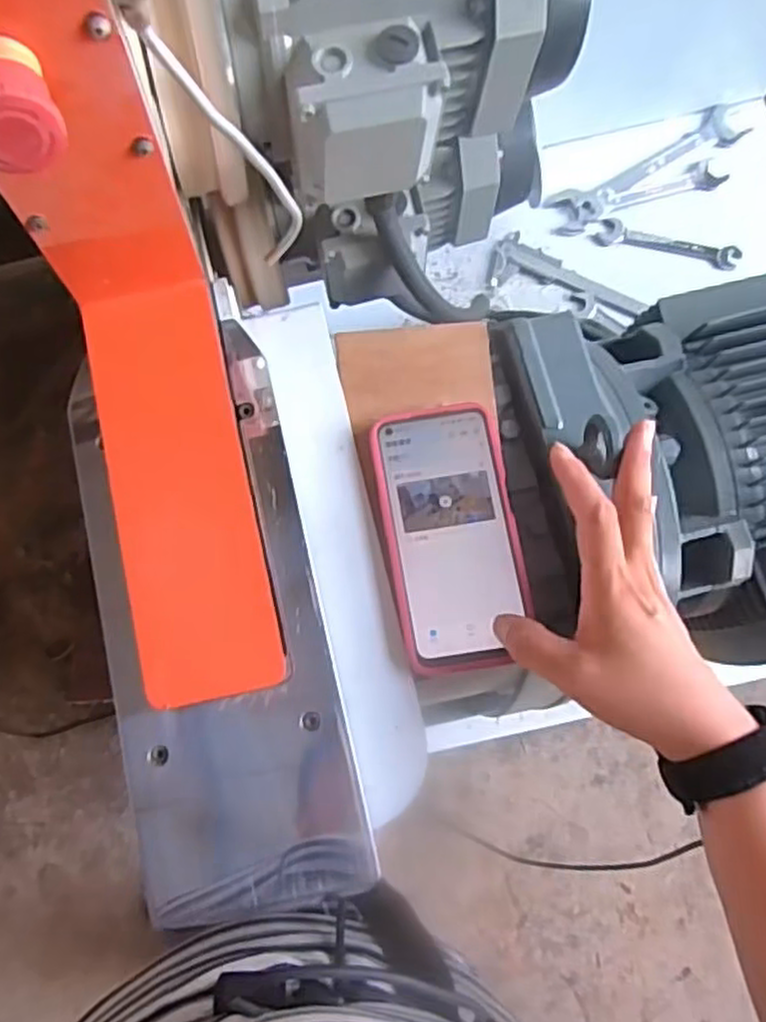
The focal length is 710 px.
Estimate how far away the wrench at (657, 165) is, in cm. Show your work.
Opposite edges: (567, 230), (751, 128)
Real span across the line of sight ≈ 23.8 cm
Span in the image = √((751 − 567)² + (230 − 128)²) = 210 px
Distance = focal length × real span / span in the image = 710 × 23.8 / 210 = 80.5 cm
